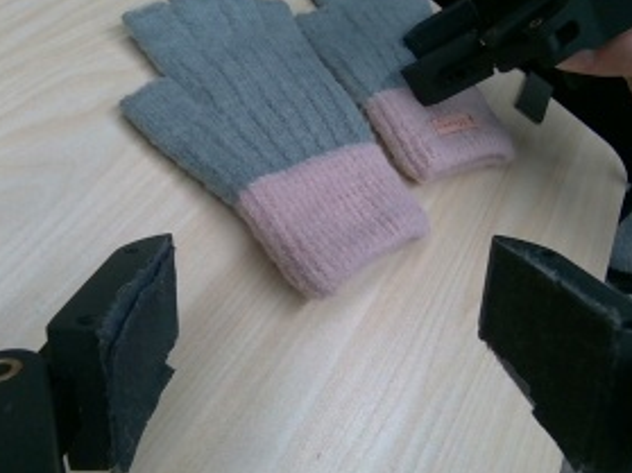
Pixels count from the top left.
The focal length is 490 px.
### i need the depth for point column 105, row 367
Use a full sentence.
From where the picture was taken, point column 105, row 367 is about 6.6 cm away.

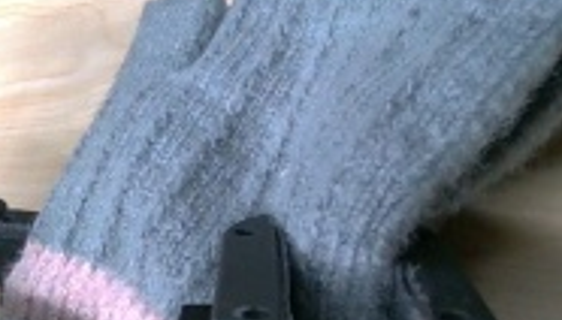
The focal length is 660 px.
### i need the depth for point column 490, row 194
Use a full sentence.
From where the picture was taken, point column 490, row 194 is about 10.5 cm away.

